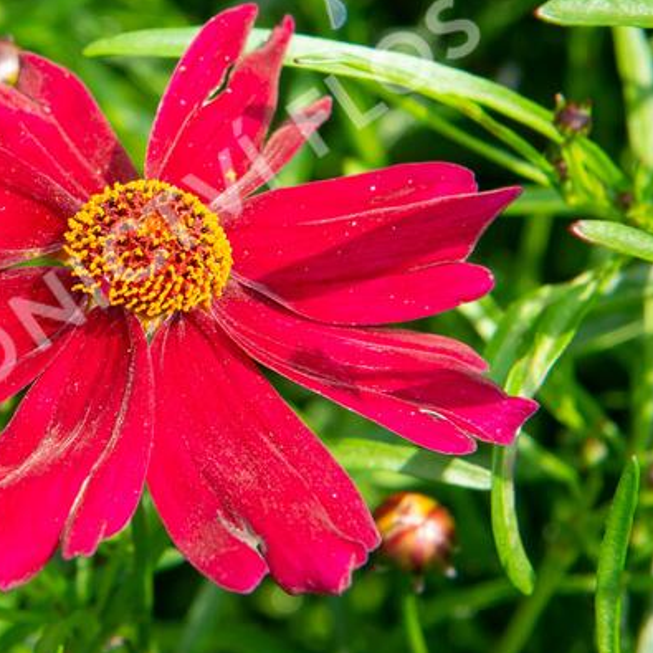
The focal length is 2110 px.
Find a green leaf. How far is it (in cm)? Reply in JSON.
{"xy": [433, 88], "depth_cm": 13.7}
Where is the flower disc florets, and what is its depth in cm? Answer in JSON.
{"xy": [147, 248], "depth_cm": 13.7}
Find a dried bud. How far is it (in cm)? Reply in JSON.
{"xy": [415, 533], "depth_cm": 14.3}
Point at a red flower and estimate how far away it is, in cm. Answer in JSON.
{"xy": [134, 309], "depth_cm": 13.8}
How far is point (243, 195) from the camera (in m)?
0.138
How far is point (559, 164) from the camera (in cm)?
14.4
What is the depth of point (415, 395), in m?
0.129
